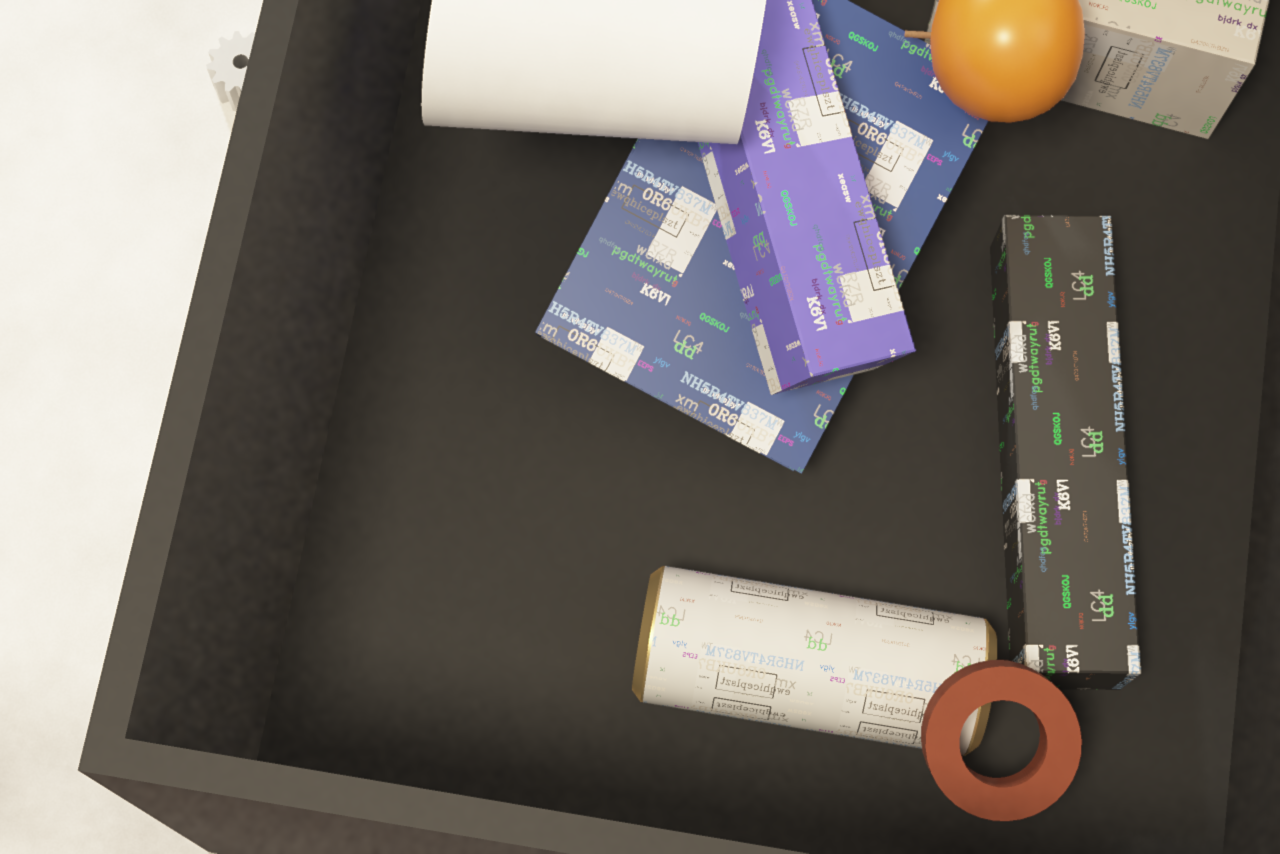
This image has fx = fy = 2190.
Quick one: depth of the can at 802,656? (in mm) 818
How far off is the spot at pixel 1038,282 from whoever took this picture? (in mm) 881
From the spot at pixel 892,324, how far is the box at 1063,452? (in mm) 103
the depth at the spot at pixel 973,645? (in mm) 822
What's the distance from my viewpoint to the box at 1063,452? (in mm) 860
